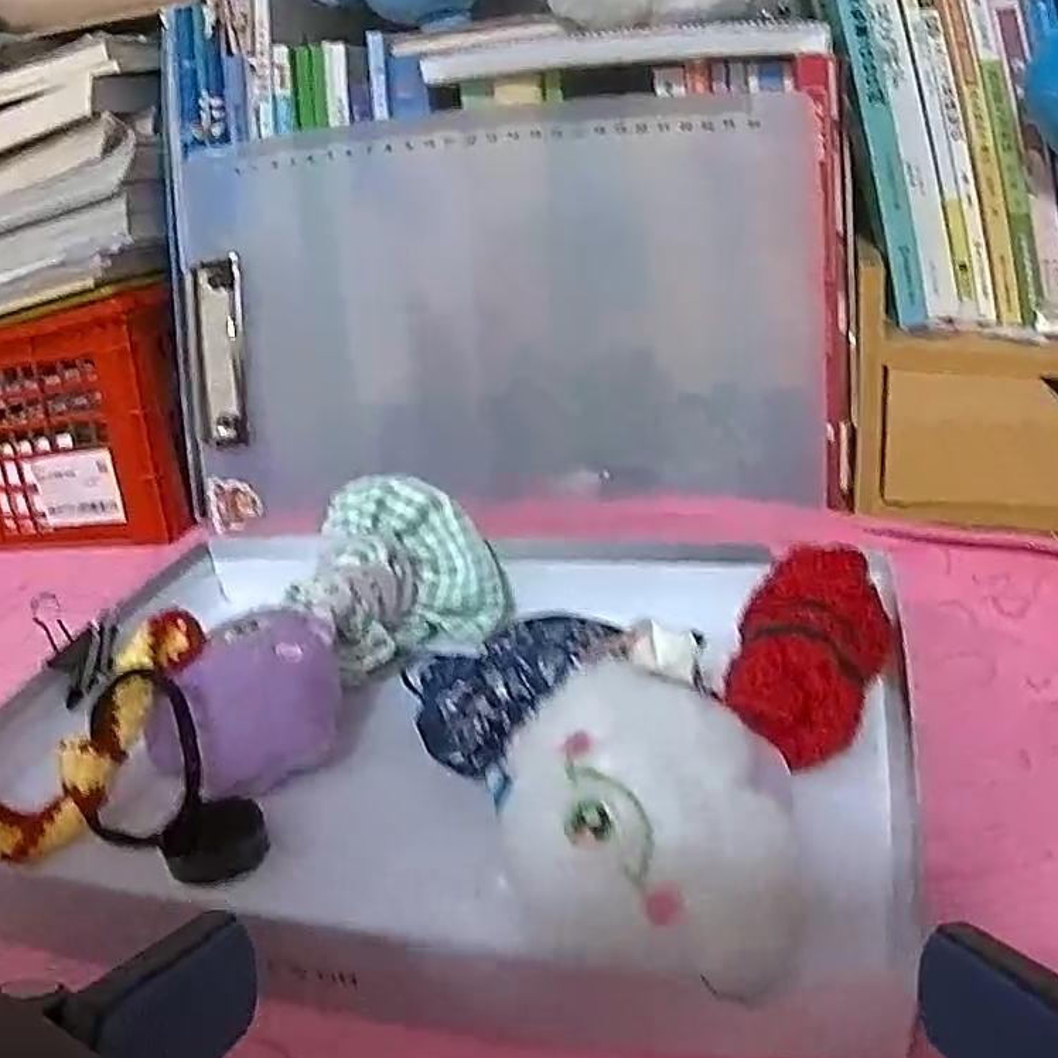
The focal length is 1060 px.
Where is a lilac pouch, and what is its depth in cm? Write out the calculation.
Location: (259, 686)
Edge pixels: (193, 719), (340, 683)
Span in pixels = √((340 - 193)² + (719 - 683)²) = 151 px
Actual span ≈ 5.0 cm
Distance from the camera = focal length · actual span / span in pixels = 1060 · 5.0 / 151 = 35.1 cm
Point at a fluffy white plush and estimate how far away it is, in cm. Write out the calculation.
Location: (645, 828)
Edge pixels: (508, 788), (799, 858)
Span in pixels = √((799 - 508)² + (858 - 788)²) = 299 px
Actual span ≈ 7.3 cm
Distance from the camera = focal length · actual span / span in pixels = 1060 · 7.3 / 299 = 25.9 cm
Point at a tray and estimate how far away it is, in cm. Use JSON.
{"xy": [400, 948], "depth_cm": 22.9}
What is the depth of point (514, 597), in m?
0.427
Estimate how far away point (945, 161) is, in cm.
48.6
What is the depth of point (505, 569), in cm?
43.0
